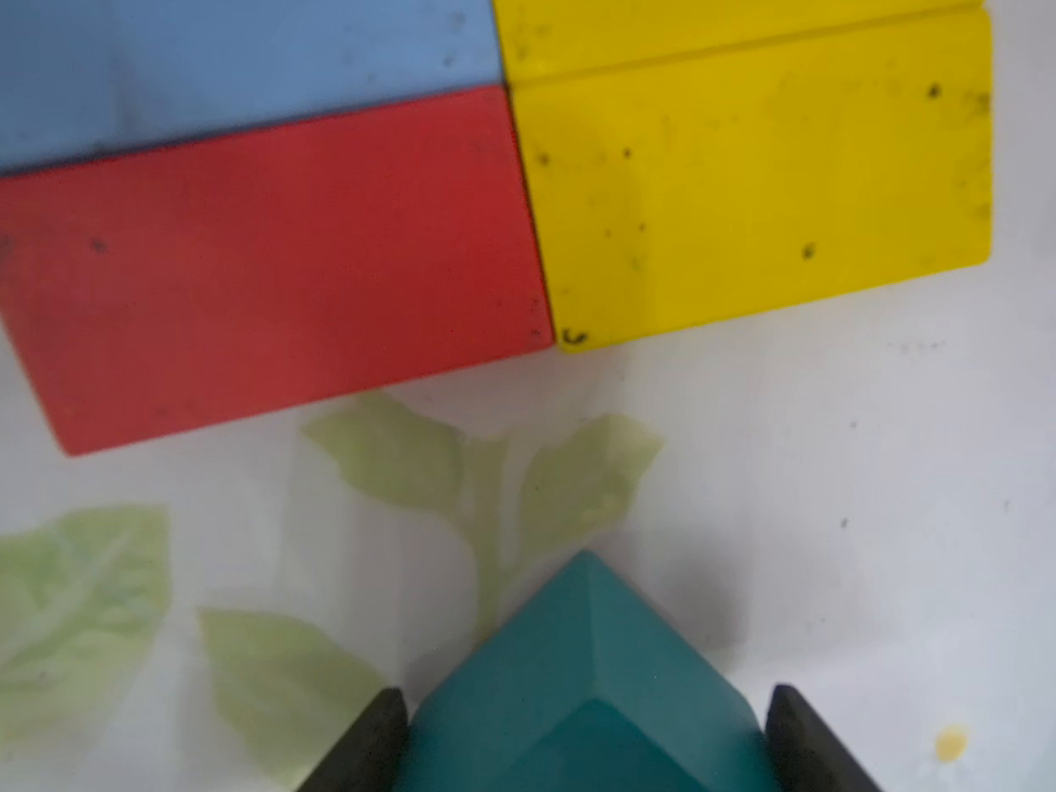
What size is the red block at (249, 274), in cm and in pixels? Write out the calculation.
Real size ~ 6.1 cm
Edge pixels: (4, 323), (530, 218)
Apparent size = sqrt((530 - 4)**2 + (323 - 218)**2) = 536 px
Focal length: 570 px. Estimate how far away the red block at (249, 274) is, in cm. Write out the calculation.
Distance from the camera = focal length * real size / apparent size = 570 * 6.1 / 536 = 6.5 cm
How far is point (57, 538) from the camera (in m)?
0.086
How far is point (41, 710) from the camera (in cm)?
9.1
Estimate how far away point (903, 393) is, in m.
0.098
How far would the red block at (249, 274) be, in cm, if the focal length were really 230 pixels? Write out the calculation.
Distance from the camera = focal length * real size / apparent size = 230 * 6.1 / 536 = 2.6 cm
